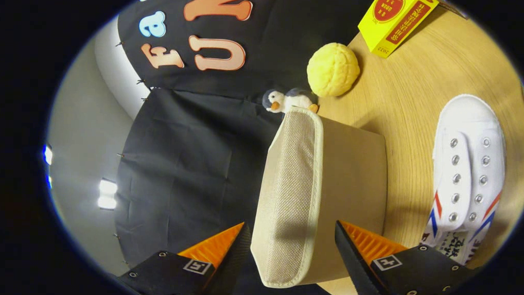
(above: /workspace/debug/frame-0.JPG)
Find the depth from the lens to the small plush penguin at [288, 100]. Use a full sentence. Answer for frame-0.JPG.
Relative to the camera, the small plush penguin at [288, 100] sits at a depth of 23.3 in.
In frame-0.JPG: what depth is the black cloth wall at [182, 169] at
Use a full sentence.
The distance from the camera to the black cloth wall at [182, 169] is 40.1 in.
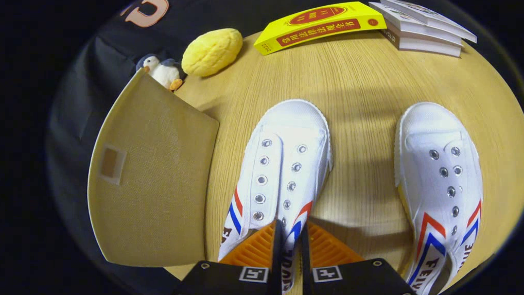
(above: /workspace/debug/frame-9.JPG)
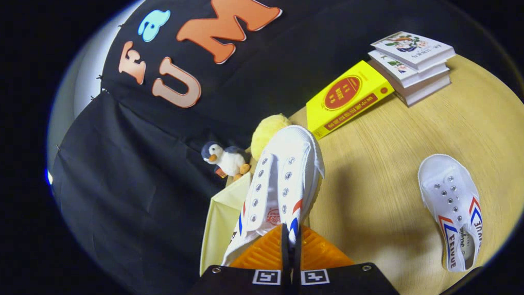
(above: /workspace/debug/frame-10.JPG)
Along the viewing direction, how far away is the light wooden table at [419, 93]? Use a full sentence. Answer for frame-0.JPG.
The distance from the camera to the light wooden table at [419, 93] comes out to 6.2 in.
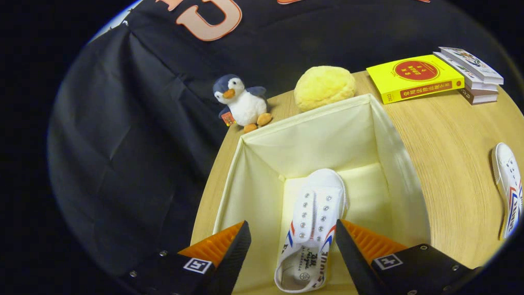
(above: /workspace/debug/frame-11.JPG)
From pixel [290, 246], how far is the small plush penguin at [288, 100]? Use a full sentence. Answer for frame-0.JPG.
The straight-line distance between pixel [290, 246] and the small plush penguin at [288, 100] is 21.9 in.
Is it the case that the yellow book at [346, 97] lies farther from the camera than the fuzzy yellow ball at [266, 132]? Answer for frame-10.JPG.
No.
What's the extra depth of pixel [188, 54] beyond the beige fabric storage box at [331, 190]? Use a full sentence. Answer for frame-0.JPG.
Seen from the camera, pixel [188, 54] lies further off than the beige fabric storage box at [331, 190] by about 22.5 in.
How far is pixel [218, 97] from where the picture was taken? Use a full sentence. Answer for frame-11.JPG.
The distance between the lens and pixel [218, 97] is 19.6 in.
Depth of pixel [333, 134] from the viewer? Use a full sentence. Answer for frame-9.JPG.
The scene depth at pixel [333, 134] is 6.5 in.
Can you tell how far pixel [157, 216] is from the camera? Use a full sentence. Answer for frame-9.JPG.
Pixel [157, 216] lies at roughly 5.6 in from the camera.
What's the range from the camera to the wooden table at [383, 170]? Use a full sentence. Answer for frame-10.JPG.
Looking through the camera, the wooden table at [383, 170] is about 10.3 in away.
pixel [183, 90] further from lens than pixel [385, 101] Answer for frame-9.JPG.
Yes.
